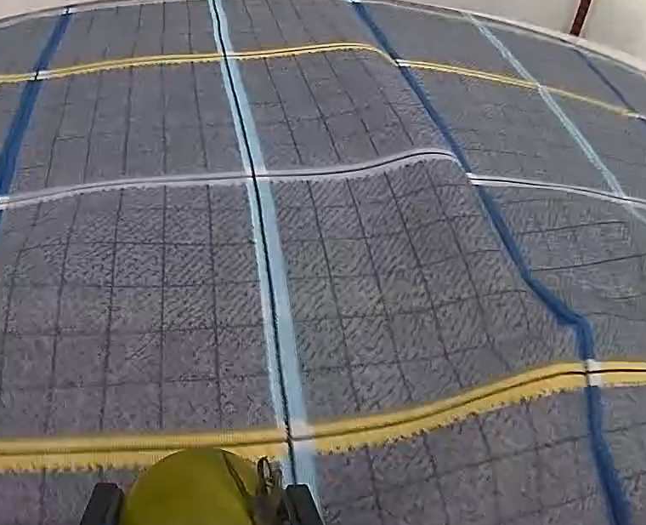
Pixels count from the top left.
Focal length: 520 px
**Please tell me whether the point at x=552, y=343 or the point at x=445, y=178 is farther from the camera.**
point at x=445, y=178

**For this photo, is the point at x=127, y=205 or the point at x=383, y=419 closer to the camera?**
point at x=383, y=419

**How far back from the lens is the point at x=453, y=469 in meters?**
0.133

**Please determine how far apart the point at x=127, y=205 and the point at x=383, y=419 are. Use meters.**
0.119

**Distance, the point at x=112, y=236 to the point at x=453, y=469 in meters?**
0.134

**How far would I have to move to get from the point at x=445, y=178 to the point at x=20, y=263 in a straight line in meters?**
0.168

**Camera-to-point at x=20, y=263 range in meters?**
0.159

